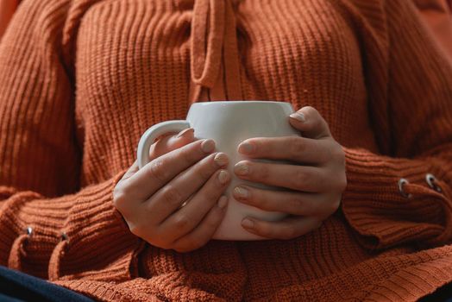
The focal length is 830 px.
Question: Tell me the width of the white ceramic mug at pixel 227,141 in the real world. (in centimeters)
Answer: About 9.8 cm.

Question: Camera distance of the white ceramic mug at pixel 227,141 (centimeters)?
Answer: It's 58.4 cm away.

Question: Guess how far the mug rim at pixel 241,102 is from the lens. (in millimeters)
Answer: The depth is 585 mm.

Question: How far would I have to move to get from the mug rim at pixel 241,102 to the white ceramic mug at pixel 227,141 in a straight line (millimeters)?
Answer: Looks like 29 mm.

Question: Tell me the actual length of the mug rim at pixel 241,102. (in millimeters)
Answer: 70 mm end to end.

